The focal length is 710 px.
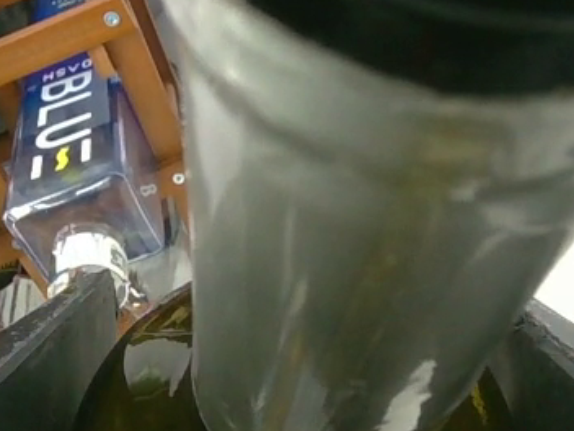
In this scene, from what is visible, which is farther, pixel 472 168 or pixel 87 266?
pixel 87 266

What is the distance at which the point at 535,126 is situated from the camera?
0.154 feet

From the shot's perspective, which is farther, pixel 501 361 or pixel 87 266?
pixel 87 266

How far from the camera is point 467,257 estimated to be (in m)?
0.056

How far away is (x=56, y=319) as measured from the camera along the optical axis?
0.113m

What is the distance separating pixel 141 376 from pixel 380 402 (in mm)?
42

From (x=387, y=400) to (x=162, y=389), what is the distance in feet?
0.123

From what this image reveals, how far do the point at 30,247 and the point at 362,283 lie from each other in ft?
0.971

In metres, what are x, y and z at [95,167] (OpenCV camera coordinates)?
(-0.087, -0.022, 0.325)

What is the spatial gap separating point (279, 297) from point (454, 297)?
0.015m

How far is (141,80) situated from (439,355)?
0.341 m

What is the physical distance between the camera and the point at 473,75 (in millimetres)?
44

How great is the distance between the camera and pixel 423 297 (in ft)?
0.195

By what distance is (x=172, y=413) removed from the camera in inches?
3.67

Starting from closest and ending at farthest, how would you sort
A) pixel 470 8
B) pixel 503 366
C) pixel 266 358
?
pixel 470 8 → pixel 266 358 → pixel 503 366

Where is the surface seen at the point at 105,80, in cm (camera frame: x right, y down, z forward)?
(-9.8, -7.3, 38.4)

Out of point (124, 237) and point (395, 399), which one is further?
point (124, 237)

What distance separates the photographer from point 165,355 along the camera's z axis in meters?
0.101

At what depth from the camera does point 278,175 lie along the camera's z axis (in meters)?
0.053

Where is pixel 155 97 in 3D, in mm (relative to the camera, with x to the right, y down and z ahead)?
(-72, -65, 391)

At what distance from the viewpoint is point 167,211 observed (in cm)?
36.8

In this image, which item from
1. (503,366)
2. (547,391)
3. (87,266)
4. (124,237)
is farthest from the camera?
(124,237)

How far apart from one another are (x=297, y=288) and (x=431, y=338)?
0.014 meters
